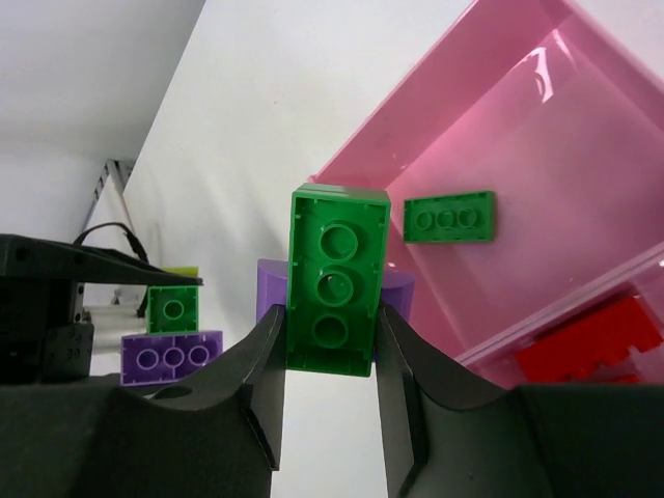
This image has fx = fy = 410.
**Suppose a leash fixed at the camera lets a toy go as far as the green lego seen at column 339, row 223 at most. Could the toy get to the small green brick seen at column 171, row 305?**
no

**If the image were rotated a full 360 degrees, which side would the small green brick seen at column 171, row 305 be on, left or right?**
left

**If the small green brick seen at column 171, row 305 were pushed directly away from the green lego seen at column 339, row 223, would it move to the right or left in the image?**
left

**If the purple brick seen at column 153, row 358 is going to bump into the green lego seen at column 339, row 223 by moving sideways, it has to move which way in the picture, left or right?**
right

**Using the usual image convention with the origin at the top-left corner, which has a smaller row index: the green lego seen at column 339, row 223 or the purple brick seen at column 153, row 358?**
the green lego

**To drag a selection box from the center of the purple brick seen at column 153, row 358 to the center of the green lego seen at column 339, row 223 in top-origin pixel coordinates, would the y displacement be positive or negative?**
negative

